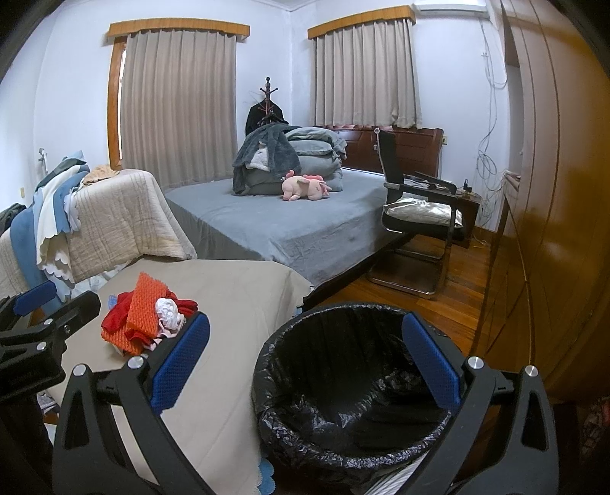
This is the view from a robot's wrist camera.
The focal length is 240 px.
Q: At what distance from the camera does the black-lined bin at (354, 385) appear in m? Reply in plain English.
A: I'd say 0.44 metres.
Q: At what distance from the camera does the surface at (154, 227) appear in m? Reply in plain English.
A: I'd say 0.63 metres.
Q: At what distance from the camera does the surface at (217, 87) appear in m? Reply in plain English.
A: I'd say 2.19 metres.
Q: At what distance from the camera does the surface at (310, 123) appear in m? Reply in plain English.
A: I'd say 2.89 metres.
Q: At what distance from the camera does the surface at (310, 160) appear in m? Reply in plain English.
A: I'd say 1.55 metres.
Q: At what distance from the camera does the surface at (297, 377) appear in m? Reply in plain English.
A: I'd say 0.40 metres.
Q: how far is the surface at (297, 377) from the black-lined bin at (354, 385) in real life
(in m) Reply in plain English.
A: Best guess: 0.13 metres.
